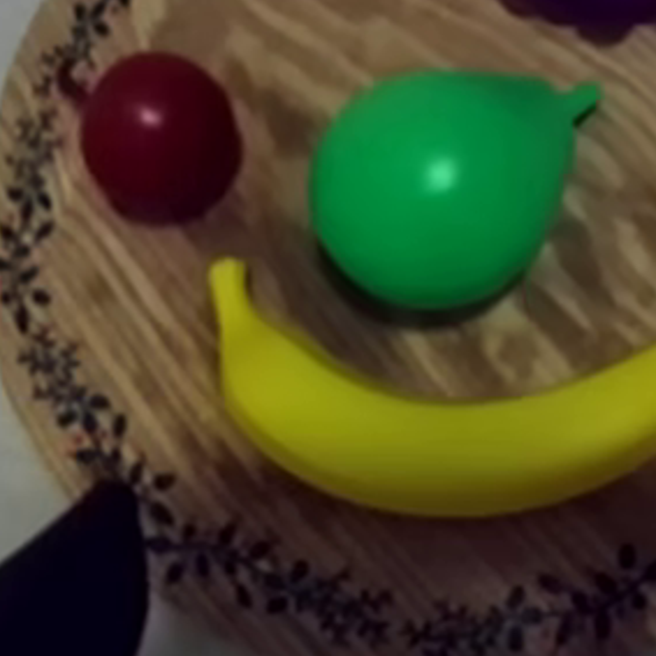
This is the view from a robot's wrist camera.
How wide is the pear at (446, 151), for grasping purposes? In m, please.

The pear at (446, 151): about 0.068 m.

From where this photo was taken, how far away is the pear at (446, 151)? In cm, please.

Estimated at 22.3 cm.

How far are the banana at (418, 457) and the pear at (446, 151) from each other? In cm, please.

Estimated: 8.3 cm.

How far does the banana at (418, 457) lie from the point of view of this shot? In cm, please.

About 24.5 cm from the camera.

